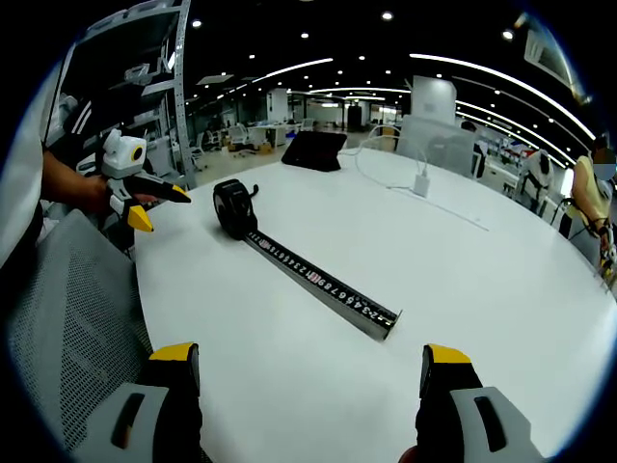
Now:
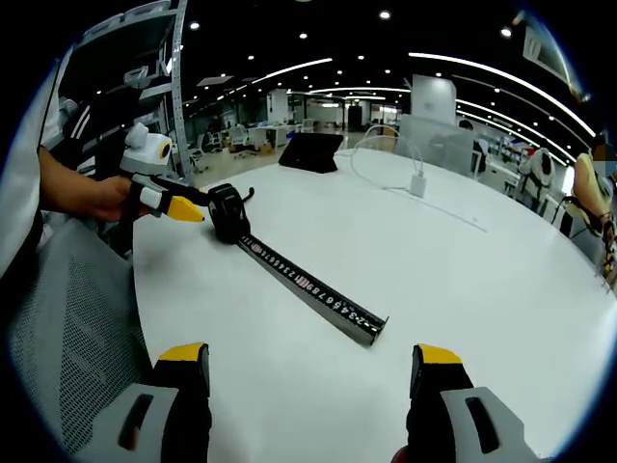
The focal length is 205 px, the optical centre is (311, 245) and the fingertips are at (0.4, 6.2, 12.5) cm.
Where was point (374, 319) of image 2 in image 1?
[387, 313]
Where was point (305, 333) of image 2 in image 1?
[317, 328]
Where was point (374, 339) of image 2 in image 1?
[388, 332]
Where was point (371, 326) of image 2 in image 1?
[385, 320]
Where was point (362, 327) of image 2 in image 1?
[376, 321]
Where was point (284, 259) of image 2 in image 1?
[295, 255]
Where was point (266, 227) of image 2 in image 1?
[273, 222]
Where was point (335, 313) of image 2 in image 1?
[348, 307]
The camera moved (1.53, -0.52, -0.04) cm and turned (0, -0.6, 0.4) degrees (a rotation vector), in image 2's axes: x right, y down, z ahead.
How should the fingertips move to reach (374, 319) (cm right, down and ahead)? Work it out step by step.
In image 1: (387, 313)
Lens distortion: too large to triangulate
Depth ≈ 17.6 cm
Right of the camera ≈ 5.9 cm
Down from the camera ≈ 7.0 cm
From the fingertips = (right, down, depth) - fingertips = (5.9, 7.0, 17.6) - (0.4, 6.2, 12.5) = (5.5, 0.8, 5.1) cm
Between the fingers? no
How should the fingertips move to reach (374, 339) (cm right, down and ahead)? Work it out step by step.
In image 1: (388, 332)
Lens distortion: too large to triangulate
Depth ≈ 16.5 cm
Right of the camera ≈ 5.7 cm
Down from the camera ≈ 8.5 cm
From the fingertips = (right, down, depth) - fingertips = (5.7, 8.5, 16.5) - (0.4, 6.2, 12.5) = (5.3, 2.3, 4.0) cm
Between the fingers? no
